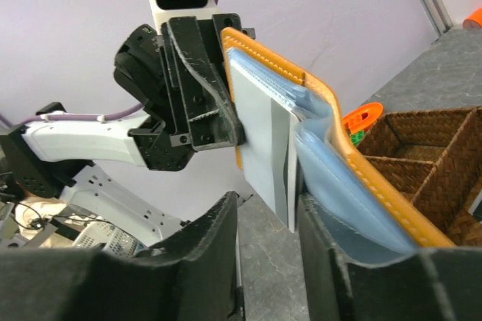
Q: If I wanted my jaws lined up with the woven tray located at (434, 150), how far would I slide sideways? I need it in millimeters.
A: Right 261 mm
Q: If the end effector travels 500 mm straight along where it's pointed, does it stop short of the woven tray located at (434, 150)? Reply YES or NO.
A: NO
